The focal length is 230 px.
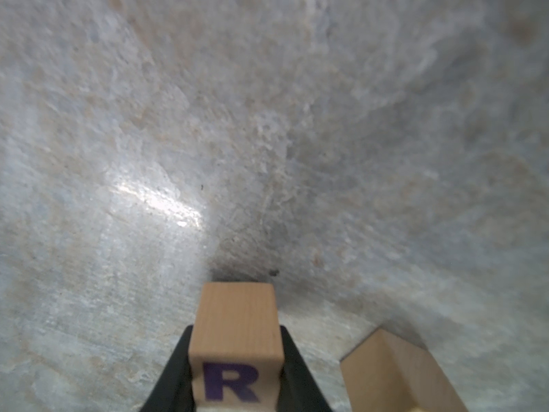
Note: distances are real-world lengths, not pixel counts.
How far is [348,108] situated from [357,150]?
13mm

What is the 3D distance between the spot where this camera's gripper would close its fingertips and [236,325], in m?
0.021

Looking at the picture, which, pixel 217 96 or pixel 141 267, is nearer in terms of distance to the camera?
pixel 217 96

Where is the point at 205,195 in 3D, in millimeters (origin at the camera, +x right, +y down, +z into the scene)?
(-26, -4, 82)

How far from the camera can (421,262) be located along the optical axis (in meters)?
0.098

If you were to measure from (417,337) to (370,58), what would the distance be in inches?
4.40

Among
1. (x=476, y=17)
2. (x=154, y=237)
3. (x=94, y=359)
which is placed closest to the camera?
(x=476, y=17)

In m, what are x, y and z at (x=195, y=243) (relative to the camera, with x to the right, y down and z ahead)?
(-0.033, 0.014, 0.091)

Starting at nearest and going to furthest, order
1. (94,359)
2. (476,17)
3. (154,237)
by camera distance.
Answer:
(476,17)
(154,237)
(94,359)

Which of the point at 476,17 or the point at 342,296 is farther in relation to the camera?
the point at 342,296

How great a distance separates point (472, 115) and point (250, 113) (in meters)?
0.065

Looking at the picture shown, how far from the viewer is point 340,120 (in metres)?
0.075

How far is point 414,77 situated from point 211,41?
0.058 m

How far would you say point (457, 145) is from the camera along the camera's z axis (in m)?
0.080

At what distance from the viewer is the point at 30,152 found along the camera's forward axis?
0.072m

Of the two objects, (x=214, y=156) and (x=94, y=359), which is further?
(x=94, y=359)

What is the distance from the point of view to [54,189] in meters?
0.078

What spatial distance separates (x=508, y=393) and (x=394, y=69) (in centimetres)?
15.9

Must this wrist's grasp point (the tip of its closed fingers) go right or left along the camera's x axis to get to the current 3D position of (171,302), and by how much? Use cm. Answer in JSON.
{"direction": "left", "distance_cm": 3.5}

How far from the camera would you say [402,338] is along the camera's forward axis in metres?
0.116

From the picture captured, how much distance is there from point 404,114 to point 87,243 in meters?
0.126

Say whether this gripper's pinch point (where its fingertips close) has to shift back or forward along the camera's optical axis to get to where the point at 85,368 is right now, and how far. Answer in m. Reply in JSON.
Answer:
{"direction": "forward", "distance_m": 0.029}

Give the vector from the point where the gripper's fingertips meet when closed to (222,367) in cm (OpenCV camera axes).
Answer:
(-0.3, -0.4, -2.4)

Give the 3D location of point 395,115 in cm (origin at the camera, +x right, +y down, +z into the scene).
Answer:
(3.5, -2.5, 7.5)

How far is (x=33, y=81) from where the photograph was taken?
6.4 cm

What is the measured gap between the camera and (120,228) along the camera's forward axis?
8.6 centimetres

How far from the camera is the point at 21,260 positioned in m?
0.091
